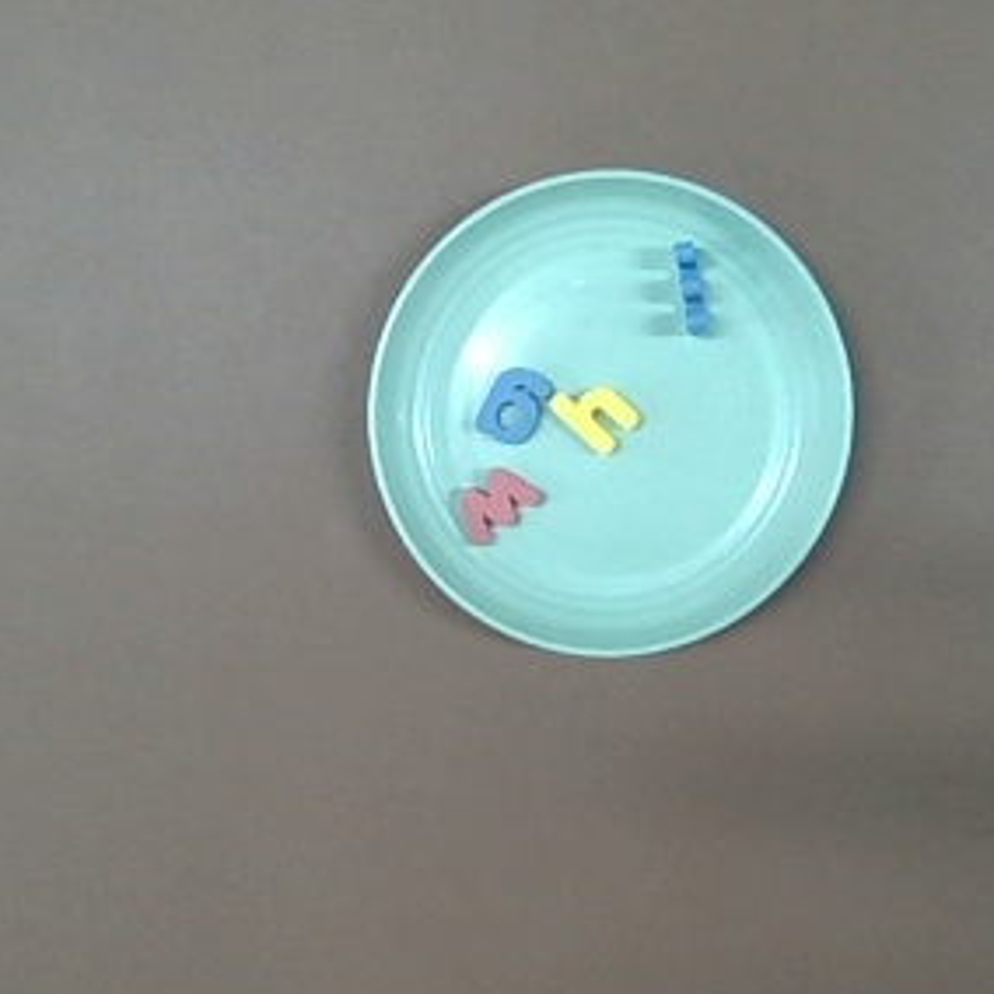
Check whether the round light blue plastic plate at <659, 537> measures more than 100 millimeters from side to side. Yep
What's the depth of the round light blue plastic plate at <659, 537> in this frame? It's about 58.7 centimeters away.
